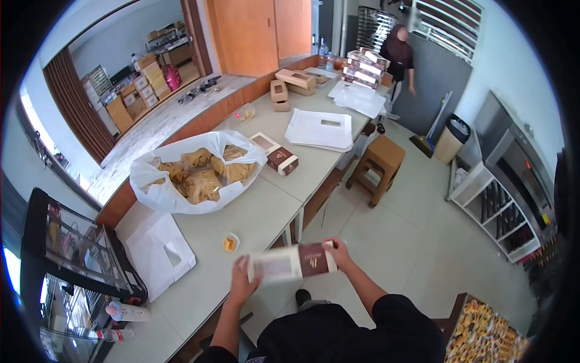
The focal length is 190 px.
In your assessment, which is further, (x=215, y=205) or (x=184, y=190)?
(x=184, y=190)

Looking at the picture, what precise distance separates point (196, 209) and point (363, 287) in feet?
2.023

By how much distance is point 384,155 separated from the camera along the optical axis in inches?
51.23

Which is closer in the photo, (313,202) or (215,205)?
(215,205)

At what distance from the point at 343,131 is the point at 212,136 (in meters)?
0.754

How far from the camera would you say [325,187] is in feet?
6.044

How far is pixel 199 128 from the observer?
1.021 meters

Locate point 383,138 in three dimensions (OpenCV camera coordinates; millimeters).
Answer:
(810, -470, 1345)

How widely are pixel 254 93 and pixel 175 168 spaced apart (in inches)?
34.05

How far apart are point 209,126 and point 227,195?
697mm

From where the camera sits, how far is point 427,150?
1999mm

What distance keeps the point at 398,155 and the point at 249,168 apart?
127.3 cm

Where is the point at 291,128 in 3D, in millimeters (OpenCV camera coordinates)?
(35, -386, 1034)

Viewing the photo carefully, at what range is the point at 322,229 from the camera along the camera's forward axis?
163.6 cm

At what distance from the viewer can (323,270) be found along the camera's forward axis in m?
0.553

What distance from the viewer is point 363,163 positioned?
1.508 metres

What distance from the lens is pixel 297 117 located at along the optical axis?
1.095m

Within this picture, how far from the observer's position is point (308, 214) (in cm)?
175.0

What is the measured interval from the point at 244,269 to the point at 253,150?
49.5 centimetres

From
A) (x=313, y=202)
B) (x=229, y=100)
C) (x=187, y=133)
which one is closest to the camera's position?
(x=187, y=133)

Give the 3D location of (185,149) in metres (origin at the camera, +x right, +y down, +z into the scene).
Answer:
(-0.439, -0.201, 0.718)

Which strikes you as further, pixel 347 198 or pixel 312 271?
pixel 347 198

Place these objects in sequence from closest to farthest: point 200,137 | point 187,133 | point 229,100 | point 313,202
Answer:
1. point 200,137
2. point 187,133
3. point 229,100
4. point 313,202
